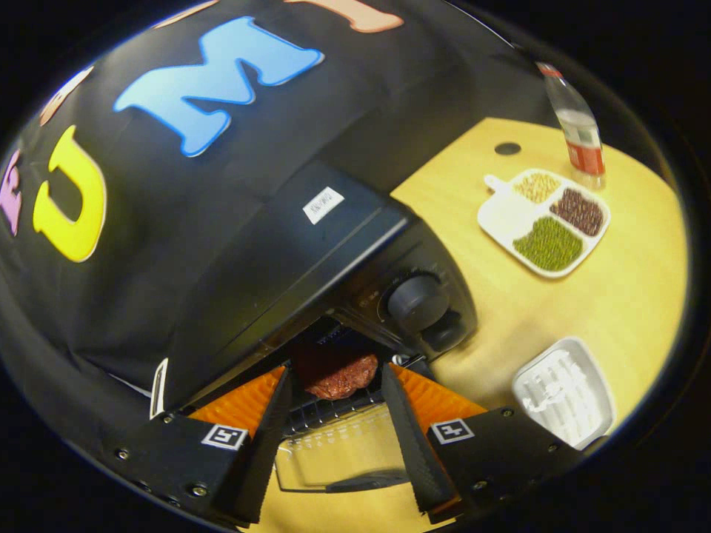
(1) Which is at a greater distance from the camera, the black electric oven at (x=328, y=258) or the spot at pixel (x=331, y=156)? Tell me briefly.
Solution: The spot at pixel (x=331, y=156), it's more distant.
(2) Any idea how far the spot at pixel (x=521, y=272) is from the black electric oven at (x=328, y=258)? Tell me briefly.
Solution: It comes to 226 mm.
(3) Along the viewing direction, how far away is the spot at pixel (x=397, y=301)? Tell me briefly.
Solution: The depth is 131 mm.
